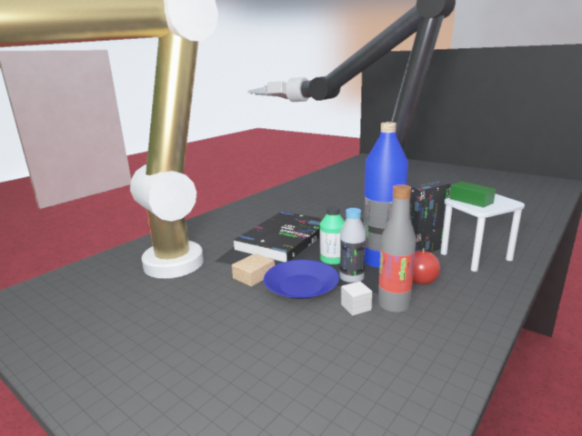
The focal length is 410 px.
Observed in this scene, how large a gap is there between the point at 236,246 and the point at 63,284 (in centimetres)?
39.0

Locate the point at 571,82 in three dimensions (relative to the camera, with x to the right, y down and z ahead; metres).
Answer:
(0.956, -0.463, 1.405)

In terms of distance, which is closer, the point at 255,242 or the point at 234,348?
the point at 234,348

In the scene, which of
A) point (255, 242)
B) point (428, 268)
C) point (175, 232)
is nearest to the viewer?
point (428, 268)

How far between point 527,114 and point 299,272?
1163 millimetres

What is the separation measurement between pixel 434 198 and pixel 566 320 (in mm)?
1341

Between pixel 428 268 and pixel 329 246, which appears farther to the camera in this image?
pixel 329 246

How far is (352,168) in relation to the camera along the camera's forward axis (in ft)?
5.696

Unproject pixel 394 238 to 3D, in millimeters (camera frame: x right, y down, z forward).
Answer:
(179, 35, 715)

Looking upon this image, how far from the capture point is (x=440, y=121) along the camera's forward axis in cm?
171.8

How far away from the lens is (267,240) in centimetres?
101.4

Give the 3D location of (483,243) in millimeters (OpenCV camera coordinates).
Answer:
(475, 64, 1018)

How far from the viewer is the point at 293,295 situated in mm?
816

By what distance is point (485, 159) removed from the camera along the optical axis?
5.427ft

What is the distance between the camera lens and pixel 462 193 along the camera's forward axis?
35.58 inches

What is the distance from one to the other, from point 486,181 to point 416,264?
33.87 inches

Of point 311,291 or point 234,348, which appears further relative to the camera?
point 311,291

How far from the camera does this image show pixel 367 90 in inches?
73.96

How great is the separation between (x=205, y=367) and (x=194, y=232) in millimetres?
559

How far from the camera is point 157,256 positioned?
3.026 feet

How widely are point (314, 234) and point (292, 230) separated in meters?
0.058

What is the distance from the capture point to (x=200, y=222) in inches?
47.65

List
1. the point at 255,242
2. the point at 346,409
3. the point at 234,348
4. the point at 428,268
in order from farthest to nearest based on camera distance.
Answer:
the point at 255,242, the point at 428,268, the point at 234,348, the point at 346,409
